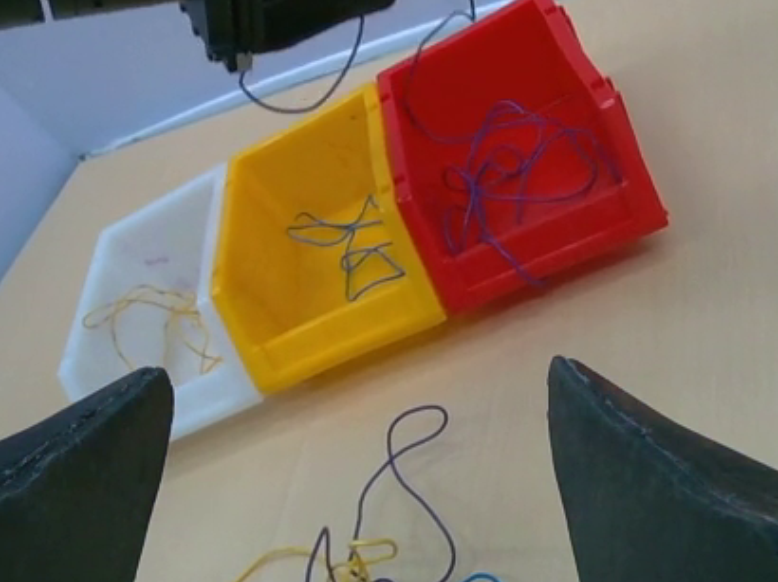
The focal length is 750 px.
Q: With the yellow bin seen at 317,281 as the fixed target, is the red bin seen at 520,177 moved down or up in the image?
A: down
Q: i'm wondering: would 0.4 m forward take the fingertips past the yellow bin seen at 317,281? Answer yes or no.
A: yes
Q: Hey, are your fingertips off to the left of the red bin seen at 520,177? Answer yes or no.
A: yes
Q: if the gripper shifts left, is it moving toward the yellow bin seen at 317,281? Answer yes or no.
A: yes
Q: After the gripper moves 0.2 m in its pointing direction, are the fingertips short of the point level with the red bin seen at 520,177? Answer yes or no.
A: yes
